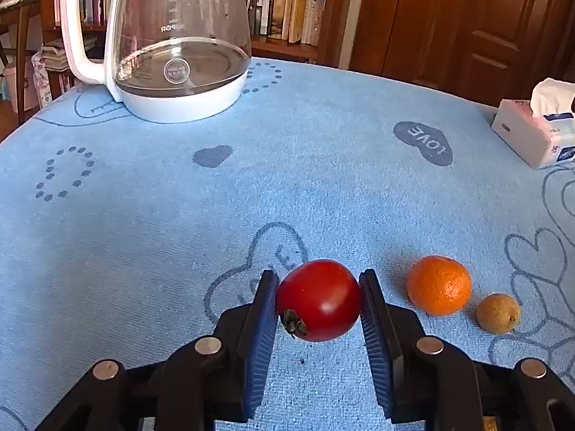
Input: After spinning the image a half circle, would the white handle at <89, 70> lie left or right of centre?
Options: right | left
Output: right
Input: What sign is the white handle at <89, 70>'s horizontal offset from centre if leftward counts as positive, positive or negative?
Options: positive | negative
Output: positive
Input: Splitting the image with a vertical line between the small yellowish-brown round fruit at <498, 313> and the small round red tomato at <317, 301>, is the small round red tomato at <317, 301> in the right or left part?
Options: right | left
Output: left
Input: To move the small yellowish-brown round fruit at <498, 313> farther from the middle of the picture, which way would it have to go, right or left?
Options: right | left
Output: right
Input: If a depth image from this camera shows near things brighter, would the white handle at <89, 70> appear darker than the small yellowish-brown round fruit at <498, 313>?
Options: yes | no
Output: yes
